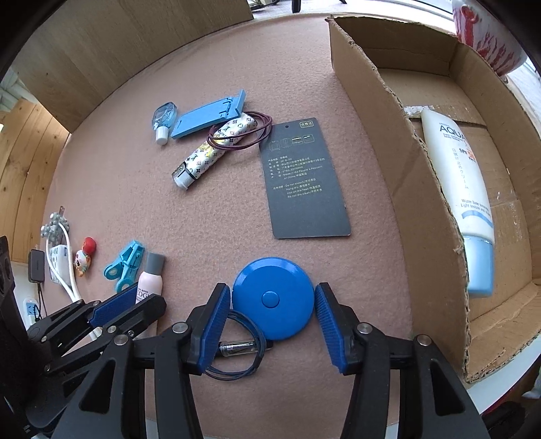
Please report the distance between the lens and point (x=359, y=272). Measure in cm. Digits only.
11.9
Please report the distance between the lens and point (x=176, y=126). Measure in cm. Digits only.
17.4
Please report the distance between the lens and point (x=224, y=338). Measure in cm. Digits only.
12.9
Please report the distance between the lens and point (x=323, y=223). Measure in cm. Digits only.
12.8
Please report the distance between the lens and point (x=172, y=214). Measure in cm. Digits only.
15.8
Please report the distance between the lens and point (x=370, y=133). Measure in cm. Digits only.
12.6
